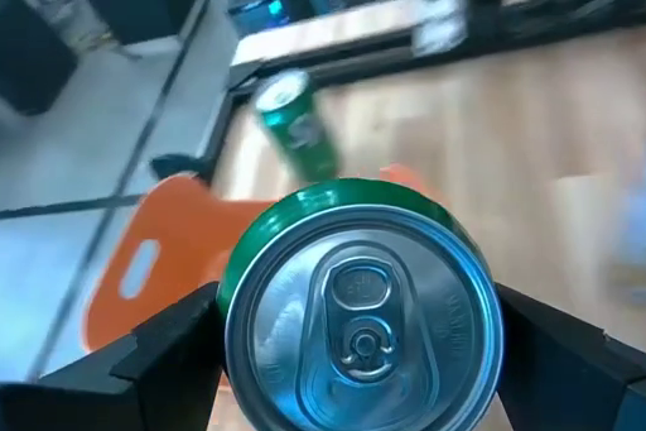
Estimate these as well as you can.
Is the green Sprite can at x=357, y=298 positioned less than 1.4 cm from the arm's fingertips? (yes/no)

no

